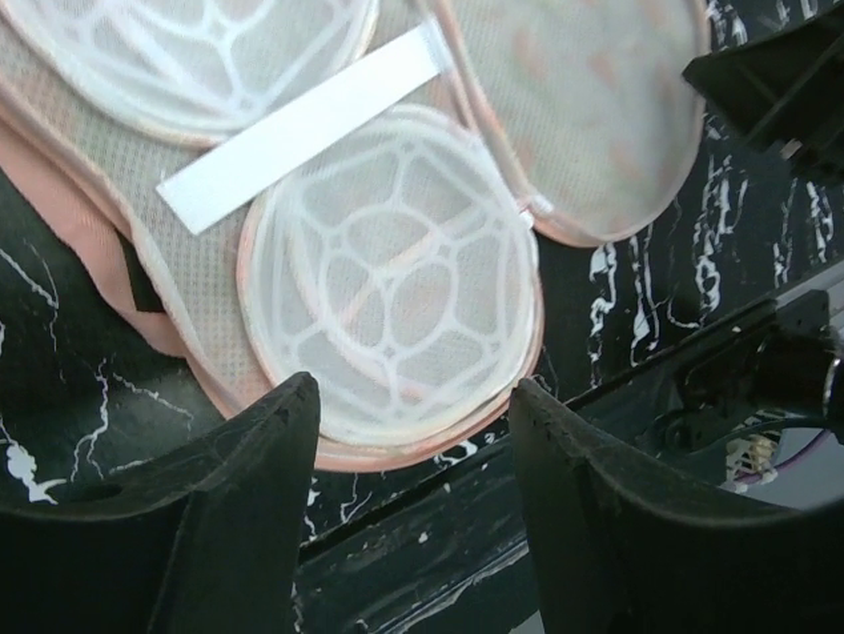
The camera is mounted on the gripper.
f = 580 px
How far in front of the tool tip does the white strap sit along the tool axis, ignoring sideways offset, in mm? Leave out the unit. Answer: 128
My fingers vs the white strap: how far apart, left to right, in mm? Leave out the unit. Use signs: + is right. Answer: -46
